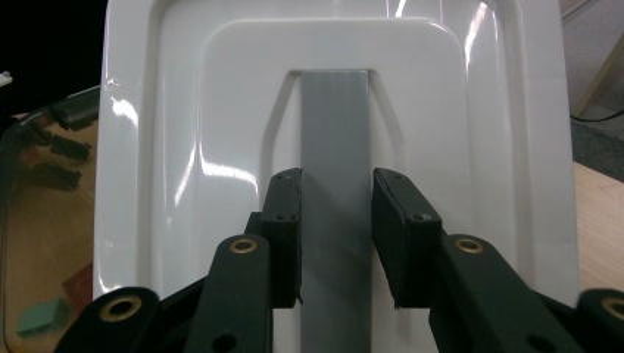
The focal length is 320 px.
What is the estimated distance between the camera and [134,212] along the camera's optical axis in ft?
0.387

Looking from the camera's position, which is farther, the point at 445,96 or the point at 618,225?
the point at 618,225

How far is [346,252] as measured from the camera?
107 millimetres

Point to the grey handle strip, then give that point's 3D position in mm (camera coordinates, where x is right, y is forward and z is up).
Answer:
(334, 133), at (9, 120, 16)

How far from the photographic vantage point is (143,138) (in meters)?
0.126

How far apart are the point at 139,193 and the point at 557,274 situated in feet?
0.488

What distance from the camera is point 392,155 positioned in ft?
0.424

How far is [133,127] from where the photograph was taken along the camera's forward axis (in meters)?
0.125

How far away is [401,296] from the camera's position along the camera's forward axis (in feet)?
0.258

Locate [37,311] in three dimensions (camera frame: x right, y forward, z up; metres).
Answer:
(-0.239, 0.277, -0.118)

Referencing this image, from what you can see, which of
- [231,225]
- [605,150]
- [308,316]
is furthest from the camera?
[605,150]

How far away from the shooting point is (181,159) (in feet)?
0.437

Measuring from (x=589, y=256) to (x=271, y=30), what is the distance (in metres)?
0.309

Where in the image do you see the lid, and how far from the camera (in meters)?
(183, 111), 0.138 meters

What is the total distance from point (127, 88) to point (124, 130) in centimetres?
1.8

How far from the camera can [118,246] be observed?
4.50 inches

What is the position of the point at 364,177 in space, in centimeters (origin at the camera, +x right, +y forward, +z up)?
(1.9, 11.4, 0.0)

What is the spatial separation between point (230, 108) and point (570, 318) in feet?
0.412
